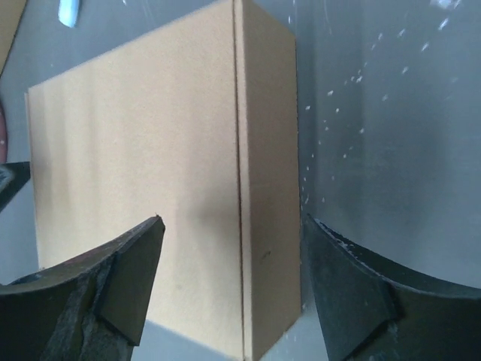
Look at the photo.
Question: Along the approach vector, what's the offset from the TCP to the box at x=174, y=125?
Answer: 1.9 in.

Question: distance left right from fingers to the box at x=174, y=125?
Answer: Left: 1.3 in.

